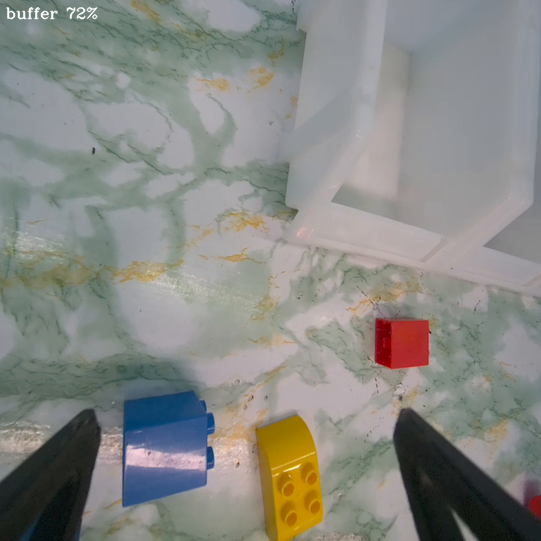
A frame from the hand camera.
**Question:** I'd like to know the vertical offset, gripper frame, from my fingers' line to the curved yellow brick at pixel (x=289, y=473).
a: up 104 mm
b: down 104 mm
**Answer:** b

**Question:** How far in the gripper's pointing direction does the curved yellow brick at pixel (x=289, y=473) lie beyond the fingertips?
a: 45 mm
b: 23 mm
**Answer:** a

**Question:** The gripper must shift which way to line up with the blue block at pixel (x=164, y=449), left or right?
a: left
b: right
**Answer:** a

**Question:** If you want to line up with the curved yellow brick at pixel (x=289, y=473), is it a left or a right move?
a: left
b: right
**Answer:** b

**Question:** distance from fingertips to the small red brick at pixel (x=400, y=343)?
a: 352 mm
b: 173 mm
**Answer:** b

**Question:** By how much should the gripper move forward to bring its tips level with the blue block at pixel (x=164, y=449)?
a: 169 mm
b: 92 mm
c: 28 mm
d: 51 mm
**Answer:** c

